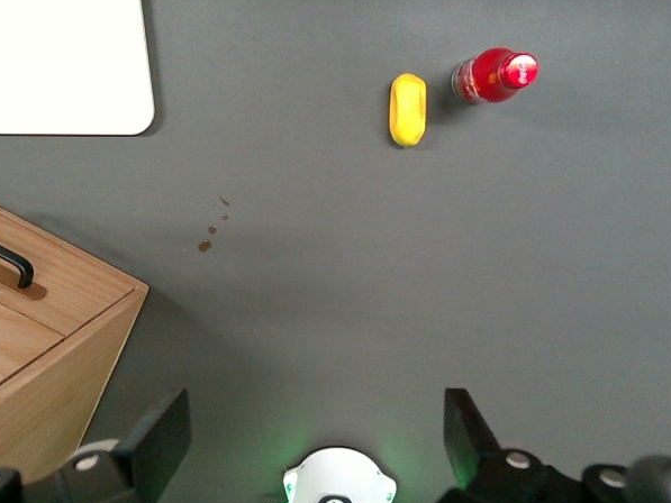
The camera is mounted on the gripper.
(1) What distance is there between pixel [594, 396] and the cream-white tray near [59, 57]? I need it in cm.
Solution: 89cm
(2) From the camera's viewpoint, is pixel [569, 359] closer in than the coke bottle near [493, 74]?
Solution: Nope
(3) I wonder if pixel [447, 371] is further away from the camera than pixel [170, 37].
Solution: Yep
